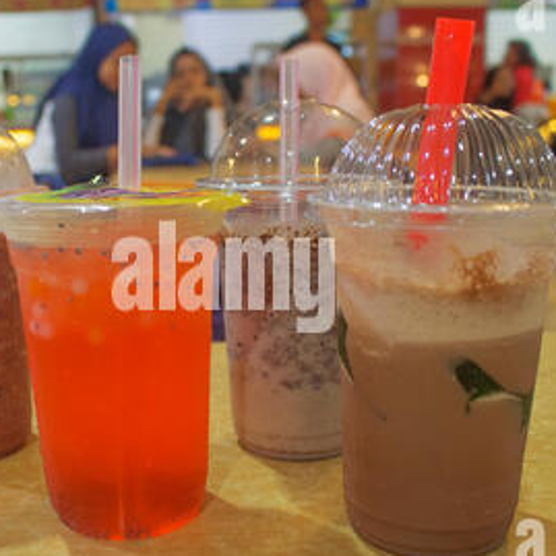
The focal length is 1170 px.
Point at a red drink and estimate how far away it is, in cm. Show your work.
Position in the image: (114, 395)
Endpoints: (69, 249), (156, 534)
Span in the image = √((156 - 69)² + (534 - 249)²) = 298 px
True span ≈ 11.5 cm
Distance from the camera = focal length · true span / span in the image = 1170 · 11.5 / 298 = 45.2 cm
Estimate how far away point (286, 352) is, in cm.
52.5
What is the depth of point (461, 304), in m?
0.414
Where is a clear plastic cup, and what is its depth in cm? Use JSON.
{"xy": [441, 325], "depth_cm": 41.7}
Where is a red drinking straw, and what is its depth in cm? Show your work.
Position in the image: (443, 110)
Endpoints: (428, 203), (455, 19)
Span in the image = √((455 - 428)² + (203 - 19)²) = 186 px
True span ≈ 6.9 cm
Distance from the camera = focal length · true span / span in the image = 1170 · 6.9 / 186 = 43.4 cm
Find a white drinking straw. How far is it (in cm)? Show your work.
Position in the image: (129, 125)
Endpoints: (129, 189), (131, 54)
Span in the image = √((131 - 129)² + (189 - 54)²) = 135 px
True span ≈ 5.2 cm
Distance from the camera = focal length · true span / span in the image = 1170 · 5.2 / 135 = 45.1 cm
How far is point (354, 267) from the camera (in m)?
0.429
